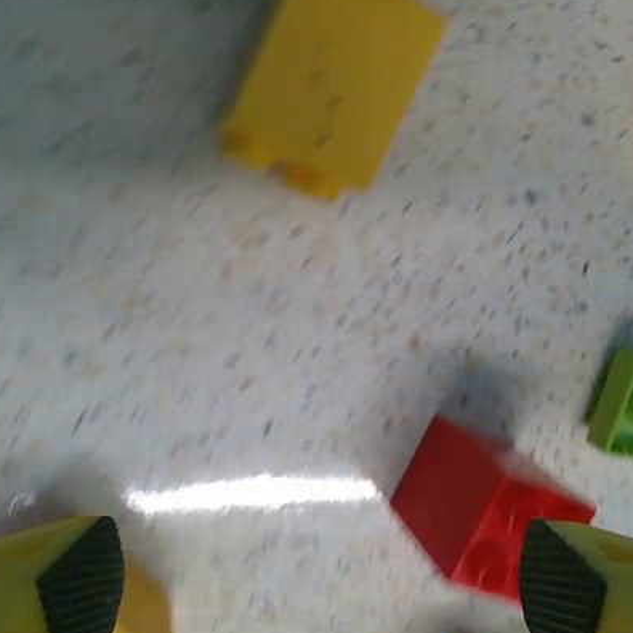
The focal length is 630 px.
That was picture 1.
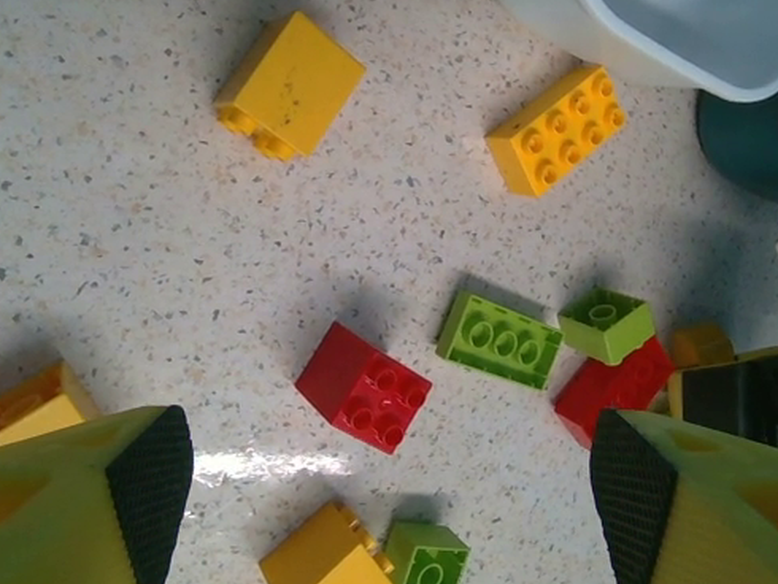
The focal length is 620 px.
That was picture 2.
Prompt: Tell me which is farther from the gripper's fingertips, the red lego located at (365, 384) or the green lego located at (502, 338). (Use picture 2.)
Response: The green lego.

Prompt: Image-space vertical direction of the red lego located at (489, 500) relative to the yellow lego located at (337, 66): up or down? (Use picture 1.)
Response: Down.

